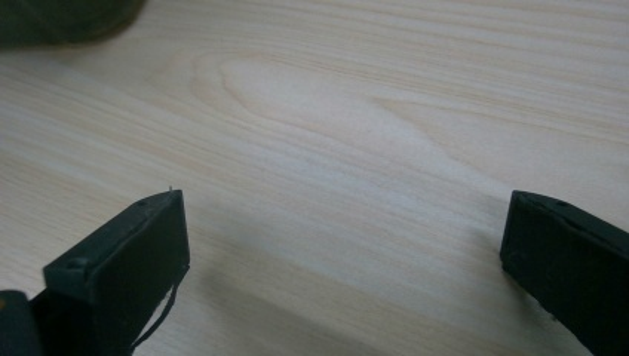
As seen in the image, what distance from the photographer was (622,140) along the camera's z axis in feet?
0.362

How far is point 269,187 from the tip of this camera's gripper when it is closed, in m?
0.025

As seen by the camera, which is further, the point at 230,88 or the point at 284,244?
the point at 230,88

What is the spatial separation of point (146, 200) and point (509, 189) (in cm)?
10.9

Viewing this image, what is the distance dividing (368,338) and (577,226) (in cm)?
5.9

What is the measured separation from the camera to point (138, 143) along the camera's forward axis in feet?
0.422

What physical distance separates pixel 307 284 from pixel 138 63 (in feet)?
0.419

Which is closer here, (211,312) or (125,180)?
(211,312)

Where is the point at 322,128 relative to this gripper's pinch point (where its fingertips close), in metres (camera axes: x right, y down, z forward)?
(-0.006, -0.025, 0.011)

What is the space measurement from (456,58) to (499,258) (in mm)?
82

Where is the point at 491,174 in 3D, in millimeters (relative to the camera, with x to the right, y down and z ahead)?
(60, -1, 109)

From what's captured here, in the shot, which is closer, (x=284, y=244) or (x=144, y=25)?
(x=284, y=244)

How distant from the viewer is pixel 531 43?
0.434 ft

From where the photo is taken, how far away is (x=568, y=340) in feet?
0.286

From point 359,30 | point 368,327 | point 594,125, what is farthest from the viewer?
point 359,30

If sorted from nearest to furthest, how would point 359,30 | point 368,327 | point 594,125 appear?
point 368,327 → point 594,125 → point 359,30

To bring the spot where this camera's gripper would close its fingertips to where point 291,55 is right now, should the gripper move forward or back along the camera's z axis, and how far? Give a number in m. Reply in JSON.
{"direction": "forward", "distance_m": 0.030}

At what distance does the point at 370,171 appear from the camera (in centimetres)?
11.4

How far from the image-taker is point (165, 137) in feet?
0.422

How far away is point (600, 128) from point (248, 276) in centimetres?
13.2

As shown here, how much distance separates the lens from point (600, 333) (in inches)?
2.42

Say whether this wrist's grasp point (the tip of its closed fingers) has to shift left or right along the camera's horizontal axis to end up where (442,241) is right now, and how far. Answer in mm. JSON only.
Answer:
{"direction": "right", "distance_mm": 32}

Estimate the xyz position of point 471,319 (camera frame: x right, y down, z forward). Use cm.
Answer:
(4.5, 4.0, 9.1)

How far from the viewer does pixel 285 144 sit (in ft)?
0.400

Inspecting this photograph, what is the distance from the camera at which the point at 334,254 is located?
102 mm

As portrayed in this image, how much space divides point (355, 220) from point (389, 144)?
32 mm

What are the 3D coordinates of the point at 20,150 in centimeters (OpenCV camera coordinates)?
(-12.2, -1.1, 13.3)
